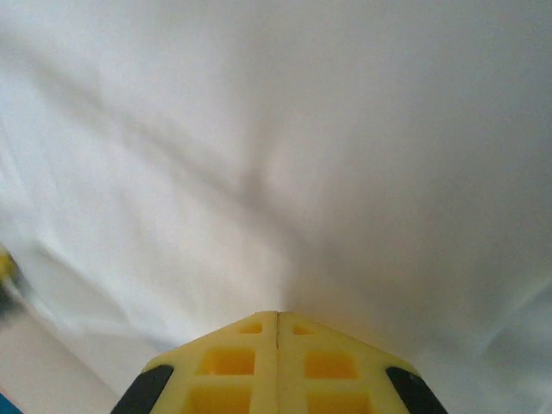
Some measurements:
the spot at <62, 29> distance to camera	0.111 m
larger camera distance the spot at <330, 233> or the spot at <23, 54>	the spot at <23, 54>
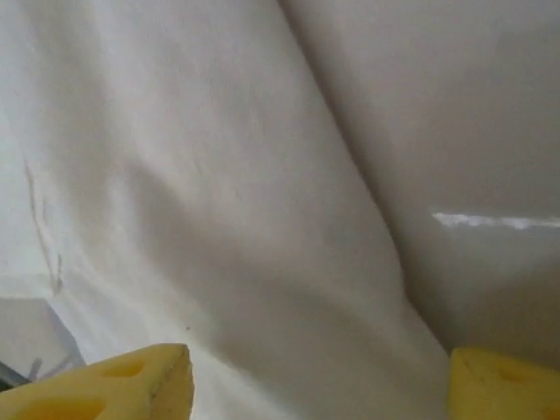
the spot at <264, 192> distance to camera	0.103 m
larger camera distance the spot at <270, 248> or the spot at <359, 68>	the spot at <270, 248>
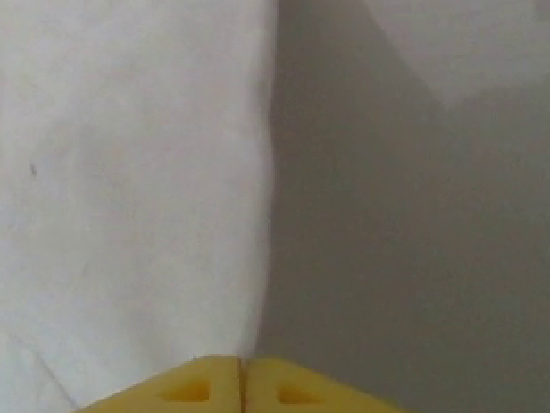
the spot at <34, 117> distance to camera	0.204 m
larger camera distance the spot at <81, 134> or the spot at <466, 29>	the spot at <81, 134>
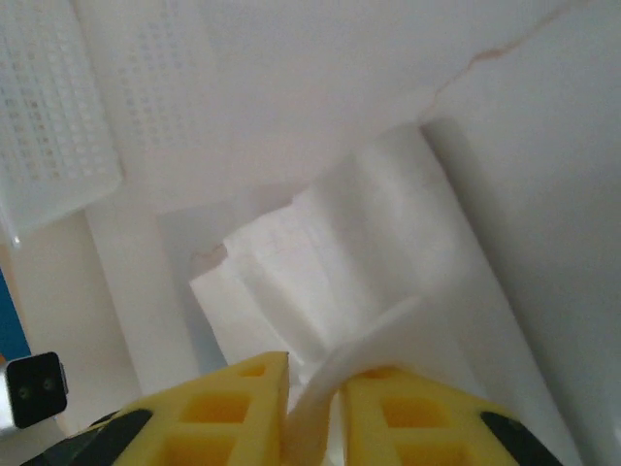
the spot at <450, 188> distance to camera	0.119 m
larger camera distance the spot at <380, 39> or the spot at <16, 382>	the spot at <16, 382>
